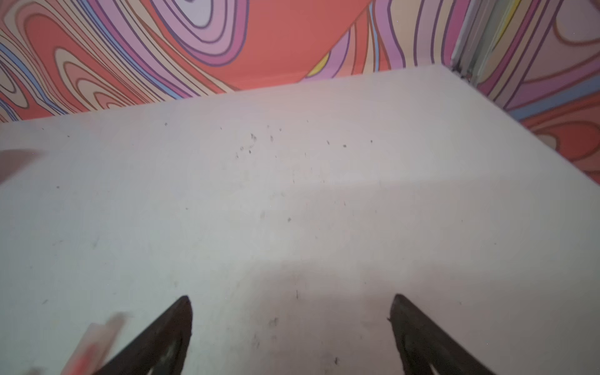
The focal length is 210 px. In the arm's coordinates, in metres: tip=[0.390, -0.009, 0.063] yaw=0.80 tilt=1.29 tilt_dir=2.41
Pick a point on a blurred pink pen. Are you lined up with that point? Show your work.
Blurred pink pen: at (94, 341)
Where the gripper would land if it went straight down: (296, 337)
Offset right in the picture: about -0.140 m
Offset up in the picture: about 0.003 m
Picture right, in the arm's axes = (cos(yaw), sin(yaw)) = (cos(0.80), sin(0.80)) = (0.697, 0.717)
Picture up, in the arm's axes = (-sin(yaw), cos(yaw)) = (-0.717, 0.697)
Move = offset right * picture right + offset up * picture up = -0.140 * (0.697, 0.717) + 0.003 * (-0.717, 0.697) = (-0.100, -0.098) m
New position = tip + move = (0.390, -0.009) + (-0.100, -0.098) = (0.290, -0.107) m
Distance to move = sqrt((-0.100)^2 + (-0.098)^2) = 0.140 m
Lined up (within 0.02 m)? 0.140 >= 0.02, so no
